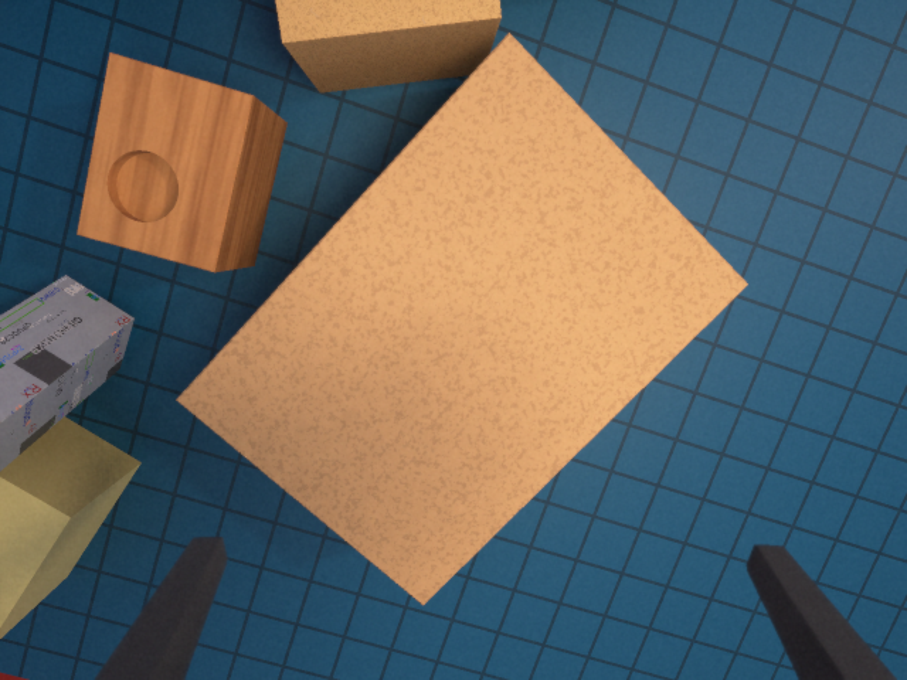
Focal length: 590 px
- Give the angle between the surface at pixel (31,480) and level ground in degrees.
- Approx. 90 degrees
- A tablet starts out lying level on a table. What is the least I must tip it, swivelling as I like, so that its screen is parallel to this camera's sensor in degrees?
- Approx. 10 degrees
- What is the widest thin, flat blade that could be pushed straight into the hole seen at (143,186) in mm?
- Approx. 31 millimeters
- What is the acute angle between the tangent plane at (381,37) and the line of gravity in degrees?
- Approx. 1 degree
